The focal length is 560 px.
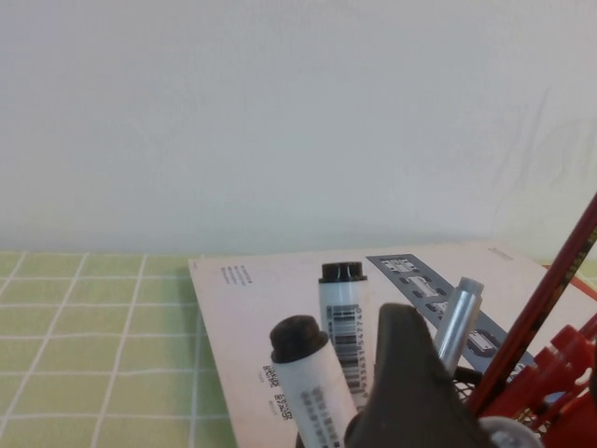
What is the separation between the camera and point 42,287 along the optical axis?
443mm

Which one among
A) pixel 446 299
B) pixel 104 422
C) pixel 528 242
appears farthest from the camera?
pixel 528 242

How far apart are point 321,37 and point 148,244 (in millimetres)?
231

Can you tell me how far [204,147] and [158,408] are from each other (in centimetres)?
22.9

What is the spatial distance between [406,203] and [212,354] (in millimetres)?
234

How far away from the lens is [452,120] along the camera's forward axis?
0.48 m

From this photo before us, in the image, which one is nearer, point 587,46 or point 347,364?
point 347,364

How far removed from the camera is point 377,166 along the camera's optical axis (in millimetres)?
494

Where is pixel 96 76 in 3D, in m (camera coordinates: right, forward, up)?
(-0.152, 0.442, 0.121)

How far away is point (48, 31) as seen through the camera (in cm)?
42.4

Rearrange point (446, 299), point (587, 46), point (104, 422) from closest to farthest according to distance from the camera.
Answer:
1. point (104, 422)
2. point (446, 299)
3. point (587, 46)

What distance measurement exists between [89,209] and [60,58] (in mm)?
126

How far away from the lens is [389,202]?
51.0 centimetres

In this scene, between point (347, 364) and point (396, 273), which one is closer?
point (347, 364)

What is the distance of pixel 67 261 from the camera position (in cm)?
48.6

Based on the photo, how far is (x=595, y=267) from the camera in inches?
21.32

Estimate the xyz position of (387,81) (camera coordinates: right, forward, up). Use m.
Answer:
(0.077, 0.462, 0.122)

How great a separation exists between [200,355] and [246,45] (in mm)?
237

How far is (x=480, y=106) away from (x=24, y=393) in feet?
1.31

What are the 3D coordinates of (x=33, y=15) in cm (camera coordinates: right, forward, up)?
(-19.1, 41.8, 15.9)

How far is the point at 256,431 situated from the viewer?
28.6cm

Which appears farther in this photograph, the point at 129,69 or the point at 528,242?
the point at 528,242

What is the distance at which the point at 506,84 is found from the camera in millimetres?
472
